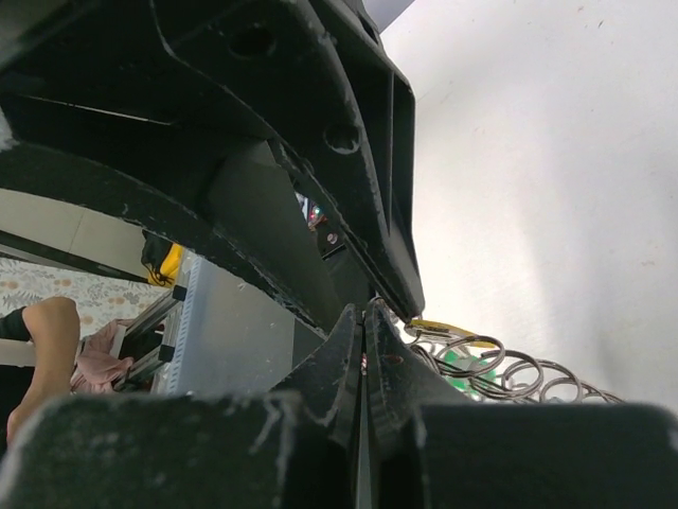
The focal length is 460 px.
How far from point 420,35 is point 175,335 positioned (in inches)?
26.01

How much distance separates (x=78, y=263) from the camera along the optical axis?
8.542 ft

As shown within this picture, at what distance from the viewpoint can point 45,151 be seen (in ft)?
0.304

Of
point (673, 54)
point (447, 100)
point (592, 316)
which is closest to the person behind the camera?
point (592, 316)

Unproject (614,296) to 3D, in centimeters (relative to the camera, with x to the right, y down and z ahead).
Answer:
(18.0, 2.7, 28.6)

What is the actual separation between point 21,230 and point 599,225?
2879 mm

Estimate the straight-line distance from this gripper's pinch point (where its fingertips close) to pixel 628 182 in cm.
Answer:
25.9

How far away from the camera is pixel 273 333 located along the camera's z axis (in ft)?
1.975

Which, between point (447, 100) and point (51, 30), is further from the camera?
point (447, 100)

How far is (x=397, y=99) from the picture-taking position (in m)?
0.149

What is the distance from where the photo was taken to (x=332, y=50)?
9.0 centimetres

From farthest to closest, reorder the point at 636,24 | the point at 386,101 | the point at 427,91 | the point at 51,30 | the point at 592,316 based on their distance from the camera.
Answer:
the point at 427,91, the point at 636,24, the point at 592,316, the point at 386,101, the point at 51,30

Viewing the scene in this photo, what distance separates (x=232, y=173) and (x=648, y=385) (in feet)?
0.853

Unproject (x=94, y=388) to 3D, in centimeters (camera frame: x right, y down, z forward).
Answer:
(-50.4, 27.8, 97.3)

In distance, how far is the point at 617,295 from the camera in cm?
28.4

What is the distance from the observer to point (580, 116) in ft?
1.178

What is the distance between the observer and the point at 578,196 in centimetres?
33.2

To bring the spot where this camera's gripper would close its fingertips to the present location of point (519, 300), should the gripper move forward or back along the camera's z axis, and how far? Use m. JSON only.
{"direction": "forward", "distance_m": 0.190}

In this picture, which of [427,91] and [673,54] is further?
[427,91]

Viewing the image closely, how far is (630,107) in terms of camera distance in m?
0.325

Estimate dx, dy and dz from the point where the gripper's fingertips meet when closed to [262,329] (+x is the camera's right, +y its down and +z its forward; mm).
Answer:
(-112, 83, 481)

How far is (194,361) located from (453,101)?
56.4cm

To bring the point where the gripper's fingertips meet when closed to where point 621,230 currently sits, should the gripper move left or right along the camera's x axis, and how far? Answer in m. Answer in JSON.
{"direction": "right", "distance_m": 0.184}

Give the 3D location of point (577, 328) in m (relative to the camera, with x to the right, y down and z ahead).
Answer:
(0.161, 0.050, 0.297)

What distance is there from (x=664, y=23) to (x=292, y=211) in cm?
35.0

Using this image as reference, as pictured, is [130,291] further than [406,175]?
Yes

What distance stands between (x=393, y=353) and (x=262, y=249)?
0.060 m
